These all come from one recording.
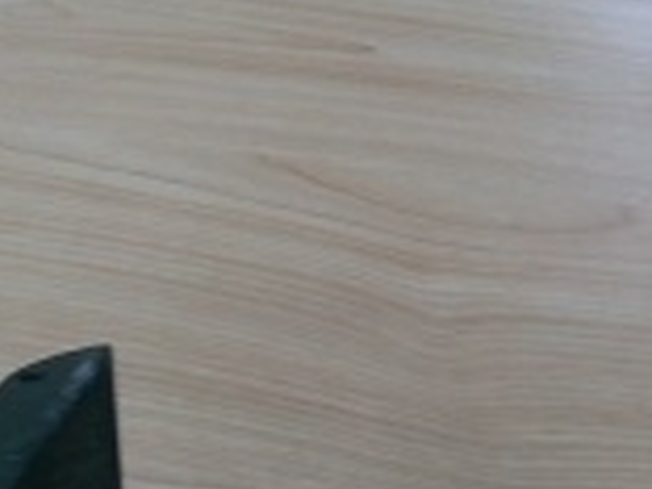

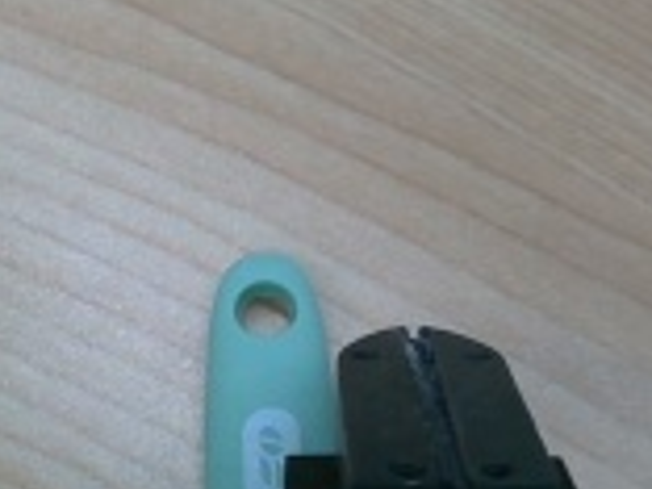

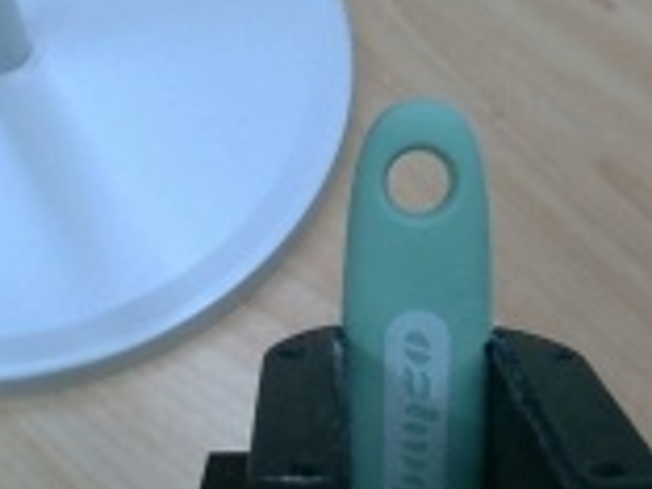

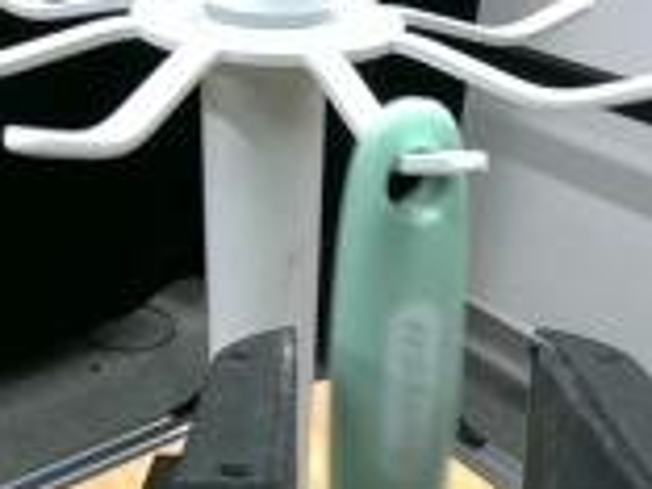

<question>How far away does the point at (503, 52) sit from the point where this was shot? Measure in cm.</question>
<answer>roughly 132.6 centimeters</answer>
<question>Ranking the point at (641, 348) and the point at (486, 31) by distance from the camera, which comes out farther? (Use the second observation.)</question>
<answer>the point at (486, 31)</answer>
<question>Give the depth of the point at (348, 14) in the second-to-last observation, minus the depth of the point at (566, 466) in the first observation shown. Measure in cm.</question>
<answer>12.7 centimeters</answer>
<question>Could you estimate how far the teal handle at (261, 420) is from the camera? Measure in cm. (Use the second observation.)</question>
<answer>roughly 10.2 centimeters</answer>
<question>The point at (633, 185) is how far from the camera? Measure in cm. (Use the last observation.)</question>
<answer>roughly 158.3 centimeters</answer>
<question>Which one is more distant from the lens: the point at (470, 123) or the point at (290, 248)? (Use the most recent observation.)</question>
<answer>the point at (470, 123)</answer>
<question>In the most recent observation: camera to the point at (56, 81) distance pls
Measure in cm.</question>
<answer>roughly 146.2 centimeters</answer>
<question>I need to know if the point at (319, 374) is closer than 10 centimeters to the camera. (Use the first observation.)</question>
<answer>no</answer>
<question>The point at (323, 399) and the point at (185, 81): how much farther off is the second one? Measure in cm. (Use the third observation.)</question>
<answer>roughly 18.9 centimeters</answer>
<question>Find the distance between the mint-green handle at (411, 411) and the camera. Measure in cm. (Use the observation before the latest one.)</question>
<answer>roughly 9.7 centimeters</answer>
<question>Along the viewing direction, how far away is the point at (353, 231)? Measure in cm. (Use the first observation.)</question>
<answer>roughly 22.2 centimeters</answer>
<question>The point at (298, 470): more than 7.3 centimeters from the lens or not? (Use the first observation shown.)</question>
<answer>yes</answer>
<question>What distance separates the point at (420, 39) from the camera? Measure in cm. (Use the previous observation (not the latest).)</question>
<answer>roughly 30.2 centimeters</answer>
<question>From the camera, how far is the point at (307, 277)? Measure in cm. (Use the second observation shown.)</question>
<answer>roughly 12.5 centimeters</answer>
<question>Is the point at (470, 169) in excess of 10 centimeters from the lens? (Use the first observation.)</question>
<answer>yes</answer>
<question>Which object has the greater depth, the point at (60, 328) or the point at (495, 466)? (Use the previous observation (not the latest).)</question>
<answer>the point at (60, 328)</answer>
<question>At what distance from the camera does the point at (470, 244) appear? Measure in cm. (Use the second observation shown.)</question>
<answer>roughly 13.2 centimeters</answer>
